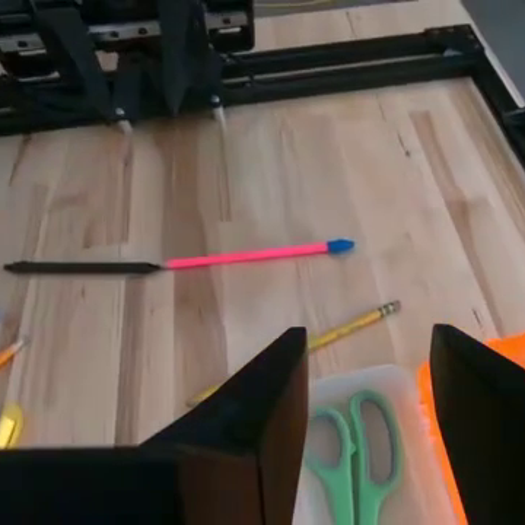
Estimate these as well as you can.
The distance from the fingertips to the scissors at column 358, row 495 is 9.6 inches.
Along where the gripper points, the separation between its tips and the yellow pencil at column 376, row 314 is 10.4 inches.
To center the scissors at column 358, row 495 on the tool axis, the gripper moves 0.5 inches right and 7.8 inches down.
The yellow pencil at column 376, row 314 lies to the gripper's right.
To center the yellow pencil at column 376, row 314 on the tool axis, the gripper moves 1.4 inches right and 4.9 inches down.
